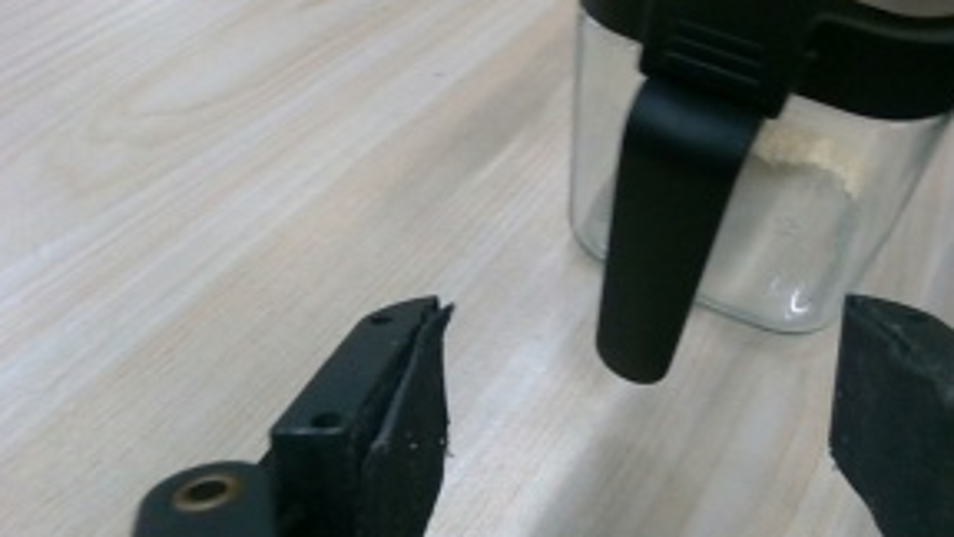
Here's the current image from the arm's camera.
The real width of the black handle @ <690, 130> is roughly 1.6 cm.
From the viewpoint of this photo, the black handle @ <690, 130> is 10.5 cm away.
